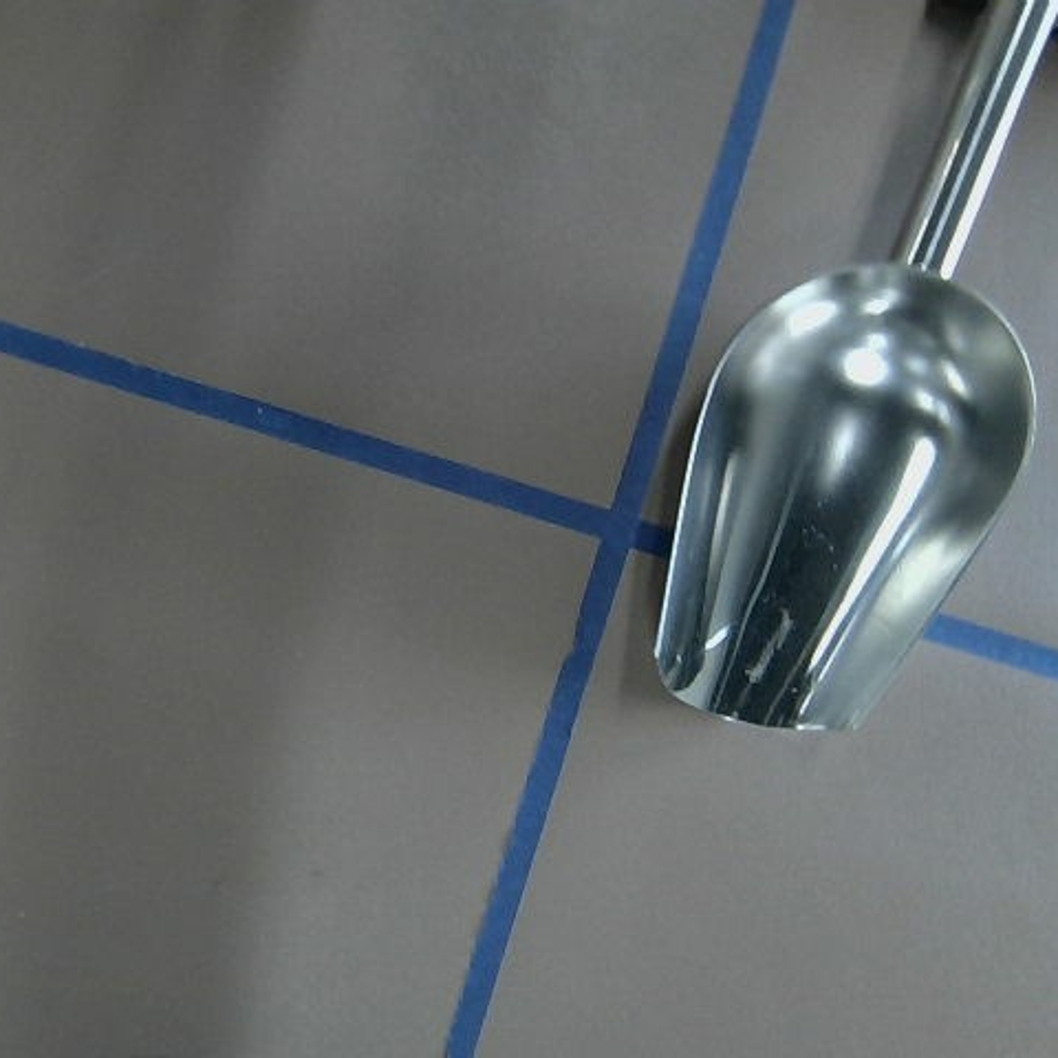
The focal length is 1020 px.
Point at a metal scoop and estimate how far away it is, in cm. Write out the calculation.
Position in the image: (862, 441)
Opposite edges: (776, 302), (1032, 430)
Size in pixels = sqrt((1032 - 776)**2 + (430 - 302)**2) = 286 px
Real size ~ 8.5 cm
Depth = focal length * real size / size in pixels = 1020 * 8.5 / 286 = 30.3 cm
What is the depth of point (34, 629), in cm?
33.6
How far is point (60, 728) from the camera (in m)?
0.337
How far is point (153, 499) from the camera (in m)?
0.337
